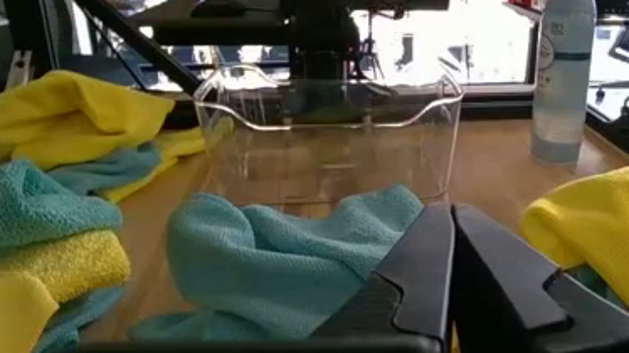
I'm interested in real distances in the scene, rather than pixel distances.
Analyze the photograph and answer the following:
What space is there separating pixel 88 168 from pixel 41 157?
0.146 ft

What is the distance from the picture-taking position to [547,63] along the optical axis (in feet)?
1.833

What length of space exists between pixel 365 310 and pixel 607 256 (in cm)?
30.0

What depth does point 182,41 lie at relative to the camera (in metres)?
1.234

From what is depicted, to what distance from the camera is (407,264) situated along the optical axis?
0.255 ft

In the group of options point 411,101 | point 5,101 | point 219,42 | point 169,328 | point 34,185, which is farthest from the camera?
point 219,42

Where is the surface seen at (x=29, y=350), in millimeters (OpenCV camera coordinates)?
(-145, 89, 317)

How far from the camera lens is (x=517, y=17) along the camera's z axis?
2904 mm

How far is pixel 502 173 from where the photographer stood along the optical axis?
584mm

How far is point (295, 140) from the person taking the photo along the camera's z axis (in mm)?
514

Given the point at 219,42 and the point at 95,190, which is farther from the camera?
the point at 219,42

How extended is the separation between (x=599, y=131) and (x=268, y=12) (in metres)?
0.790

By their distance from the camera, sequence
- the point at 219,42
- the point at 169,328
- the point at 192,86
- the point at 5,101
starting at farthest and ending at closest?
the point at 219,42 > the point at 192,86 > the point at 5,101 > the point at 169,328

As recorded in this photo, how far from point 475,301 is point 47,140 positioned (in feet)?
1.840

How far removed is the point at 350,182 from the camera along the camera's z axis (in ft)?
1.740

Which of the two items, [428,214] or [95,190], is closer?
[428,214]

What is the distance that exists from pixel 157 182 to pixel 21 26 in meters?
0.288

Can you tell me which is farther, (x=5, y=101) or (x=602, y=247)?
(x=5, y=101)

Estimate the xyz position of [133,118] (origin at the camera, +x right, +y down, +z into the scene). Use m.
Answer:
(-0.177, -0.060, 0.579)

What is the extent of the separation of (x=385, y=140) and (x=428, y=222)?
42.1 cm

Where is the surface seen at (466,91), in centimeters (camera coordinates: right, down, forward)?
(23.0, -12.8, 79.4)

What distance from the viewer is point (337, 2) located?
54.0 cm

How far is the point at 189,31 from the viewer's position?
1.225 m
